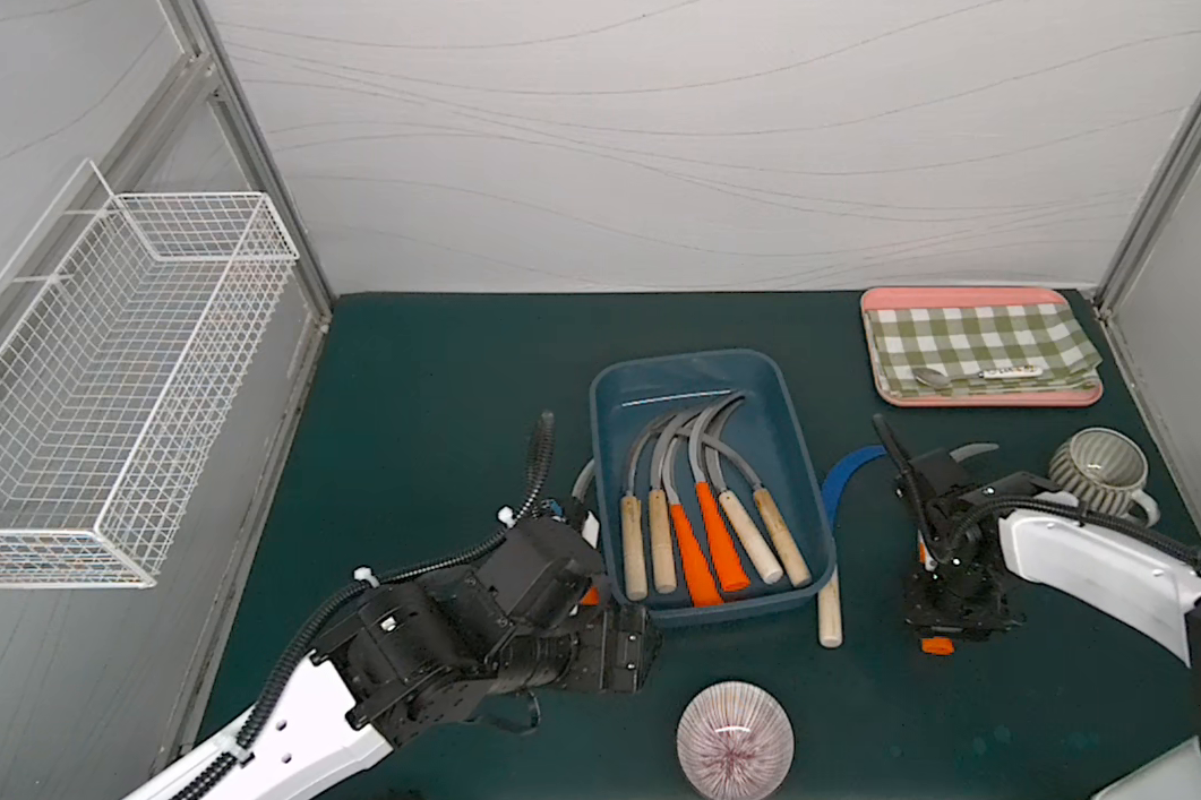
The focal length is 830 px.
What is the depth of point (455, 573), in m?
0.55
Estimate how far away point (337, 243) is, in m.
1.18
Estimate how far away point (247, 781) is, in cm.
43.7
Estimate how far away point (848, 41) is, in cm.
97.3
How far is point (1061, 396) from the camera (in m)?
1.12
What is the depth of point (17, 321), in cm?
66.0
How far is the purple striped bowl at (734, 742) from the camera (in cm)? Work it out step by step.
Physical span: about 11.3 cm
Edge pixels: (692, 784), (777, 699)
Span in the image = sqrt((777 - 692)^2 + (784 - 699)^2) = 120 px
Distance from the camera = focal length * physical span / span in the image = 830 * 11.3 / 120 = 78.2 cm
